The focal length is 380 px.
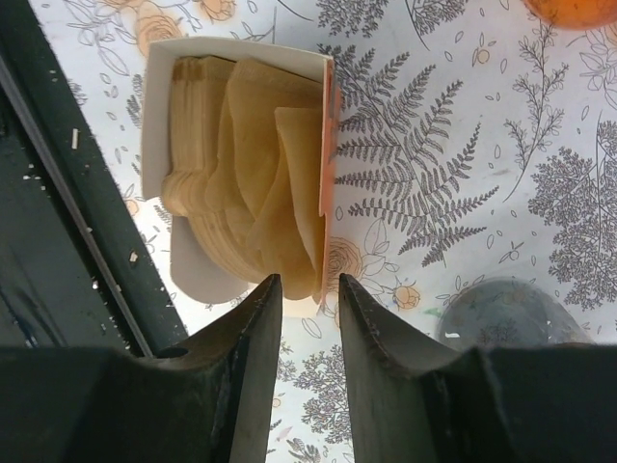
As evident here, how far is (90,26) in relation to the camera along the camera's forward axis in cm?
21.7

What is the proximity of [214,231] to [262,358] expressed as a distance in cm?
8.0

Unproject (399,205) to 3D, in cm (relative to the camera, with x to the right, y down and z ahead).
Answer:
(5.8, -2.0, 24.9)

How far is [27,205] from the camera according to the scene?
24.0 cm

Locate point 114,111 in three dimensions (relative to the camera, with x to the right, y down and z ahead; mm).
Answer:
(-121, -76, 229)

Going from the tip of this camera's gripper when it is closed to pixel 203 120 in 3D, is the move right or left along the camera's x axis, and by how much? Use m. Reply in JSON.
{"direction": "left", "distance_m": 0.039}

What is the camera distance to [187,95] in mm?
140

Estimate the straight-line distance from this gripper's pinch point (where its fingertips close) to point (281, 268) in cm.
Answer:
1.8

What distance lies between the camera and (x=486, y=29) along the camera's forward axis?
0.735 feet

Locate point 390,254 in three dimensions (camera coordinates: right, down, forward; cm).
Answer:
(5.3, 1.3, 25.7)

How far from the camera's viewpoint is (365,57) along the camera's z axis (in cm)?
22.6

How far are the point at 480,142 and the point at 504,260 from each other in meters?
0.084

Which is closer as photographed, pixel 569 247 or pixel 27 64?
pixel 27 64

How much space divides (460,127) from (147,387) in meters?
0.243

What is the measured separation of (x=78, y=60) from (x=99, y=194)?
81 millimetres

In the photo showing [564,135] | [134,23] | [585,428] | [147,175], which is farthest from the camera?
[564,135]

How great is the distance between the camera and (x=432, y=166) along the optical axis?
0.799 feet

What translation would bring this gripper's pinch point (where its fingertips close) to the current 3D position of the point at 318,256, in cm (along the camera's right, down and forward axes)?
(0.4, -1.1, 0.5)

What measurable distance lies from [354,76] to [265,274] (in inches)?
5.38

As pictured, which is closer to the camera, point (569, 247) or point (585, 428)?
point (585, 428)

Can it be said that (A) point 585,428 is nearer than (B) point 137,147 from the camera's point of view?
Yes

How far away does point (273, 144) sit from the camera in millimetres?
150

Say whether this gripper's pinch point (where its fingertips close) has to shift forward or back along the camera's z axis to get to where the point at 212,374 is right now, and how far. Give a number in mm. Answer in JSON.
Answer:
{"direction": "back", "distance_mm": 97}

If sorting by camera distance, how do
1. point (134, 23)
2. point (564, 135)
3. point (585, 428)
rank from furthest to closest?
1. point (564, 135)
2. point (134, 23)
3. point (585, 428)

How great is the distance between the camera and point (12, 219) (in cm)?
24.1

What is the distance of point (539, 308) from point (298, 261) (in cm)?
20.7

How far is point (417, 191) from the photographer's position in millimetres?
247
